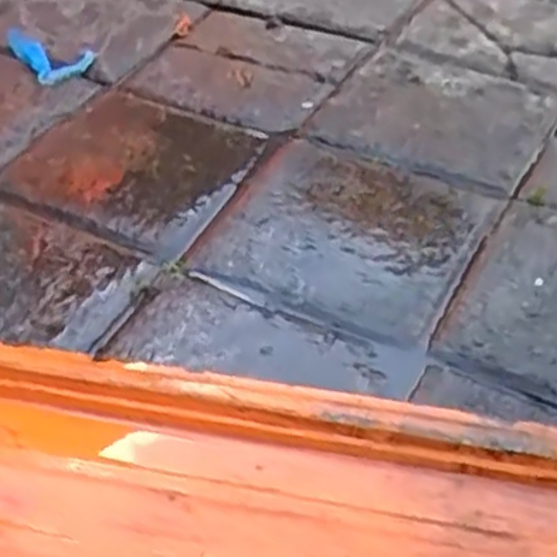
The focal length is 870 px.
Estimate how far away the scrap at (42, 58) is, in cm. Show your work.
Edges: (6, 40), (93, 65)
Real span: about 9.9 cm
Span in the image = sqrt((93 - 6)^2 + (65 - 40)^2) = 91 px
Depth = focal length * real span / span in the image = 870 * 9.9 / 91 = 94.6 cm
